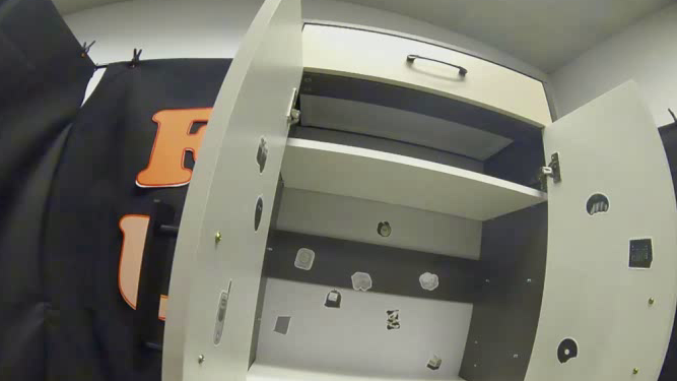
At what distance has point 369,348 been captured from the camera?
0.703 meters

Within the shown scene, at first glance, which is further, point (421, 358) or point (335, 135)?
point (335, 135)

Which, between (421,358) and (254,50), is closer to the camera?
(254,50)

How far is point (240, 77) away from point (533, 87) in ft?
2.360

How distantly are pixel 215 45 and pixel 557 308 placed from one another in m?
1.464

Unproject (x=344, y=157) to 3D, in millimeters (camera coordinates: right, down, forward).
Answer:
(12, -69, 603)

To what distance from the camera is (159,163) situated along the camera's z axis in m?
0.942

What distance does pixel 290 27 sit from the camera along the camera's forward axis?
1.247ft

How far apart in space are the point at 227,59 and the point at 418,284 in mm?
1115

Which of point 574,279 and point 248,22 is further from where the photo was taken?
point 248,22

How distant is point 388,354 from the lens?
0.702 metres

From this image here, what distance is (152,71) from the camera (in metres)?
1.066

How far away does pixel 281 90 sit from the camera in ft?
1.365

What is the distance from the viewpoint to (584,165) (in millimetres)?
471

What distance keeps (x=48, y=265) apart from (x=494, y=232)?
4.358 ft

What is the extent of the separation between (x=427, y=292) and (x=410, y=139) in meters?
0.463

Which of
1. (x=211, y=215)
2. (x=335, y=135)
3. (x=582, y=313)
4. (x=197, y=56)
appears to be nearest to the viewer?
(x=211, y=215)

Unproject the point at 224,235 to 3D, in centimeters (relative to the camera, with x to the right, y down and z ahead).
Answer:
(-9.4, 4.0, 25.5)

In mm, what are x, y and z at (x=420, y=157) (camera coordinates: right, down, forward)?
(231, -111, 900)

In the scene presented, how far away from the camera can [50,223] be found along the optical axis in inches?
30.16

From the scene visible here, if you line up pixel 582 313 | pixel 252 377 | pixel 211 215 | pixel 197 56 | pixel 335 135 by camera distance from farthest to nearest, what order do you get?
pixel 197 56 > pixel 335 135 > pixel 252 377 > pixel 582 313 > pixel 211 215

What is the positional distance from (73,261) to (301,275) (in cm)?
76.5

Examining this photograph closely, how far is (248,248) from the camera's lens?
0.351m
